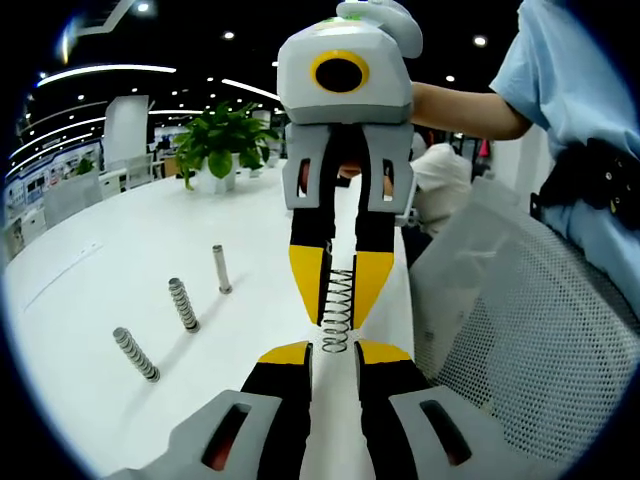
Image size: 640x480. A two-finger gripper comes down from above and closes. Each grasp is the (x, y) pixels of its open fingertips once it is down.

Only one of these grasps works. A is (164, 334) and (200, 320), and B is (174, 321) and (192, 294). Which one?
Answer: B

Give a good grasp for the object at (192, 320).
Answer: [[167, 313], [200, 300]]

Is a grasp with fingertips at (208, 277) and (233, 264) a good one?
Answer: Yes

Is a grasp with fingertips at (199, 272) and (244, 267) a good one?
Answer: Yes

